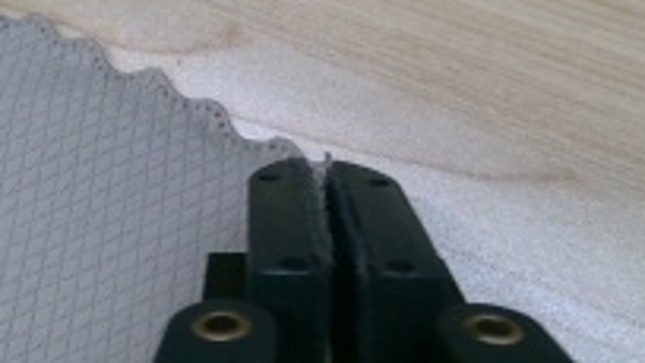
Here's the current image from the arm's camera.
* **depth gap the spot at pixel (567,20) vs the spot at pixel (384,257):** 2 inches
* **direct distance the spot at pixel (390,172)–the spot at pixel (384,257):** 2 inches
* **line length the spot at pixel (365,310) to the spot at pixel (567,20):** 3 inches
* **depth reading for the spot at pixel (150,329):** 4 inches
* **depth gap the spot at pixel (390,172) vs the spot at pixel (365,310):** 2 inches
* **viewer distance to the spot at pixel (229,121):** 5 inches
